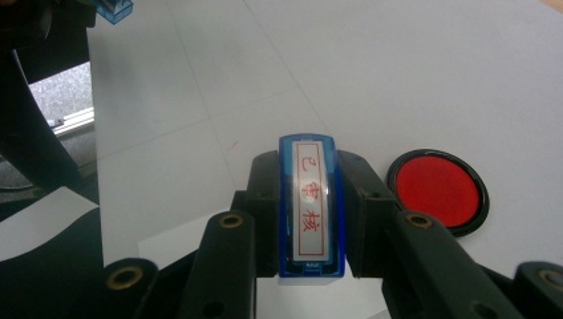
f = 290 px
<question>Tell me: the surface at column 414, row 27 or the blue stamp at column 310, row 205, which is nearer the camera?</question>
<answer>the blue stamp at column 310, row 205</answer>
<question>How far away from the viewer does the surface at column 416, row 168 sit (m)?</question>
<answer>approx. 0.213 meters</answer>
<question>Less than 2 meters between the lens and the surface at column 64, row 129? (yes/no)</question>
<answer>yes</answer>
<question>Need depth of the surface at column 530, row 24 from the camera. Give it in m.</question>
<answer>approx. 0.305 meters</answer>
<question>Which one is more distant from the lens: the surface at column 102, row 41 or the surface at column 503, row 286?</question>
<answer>the surface at column 102, row 41</answer>
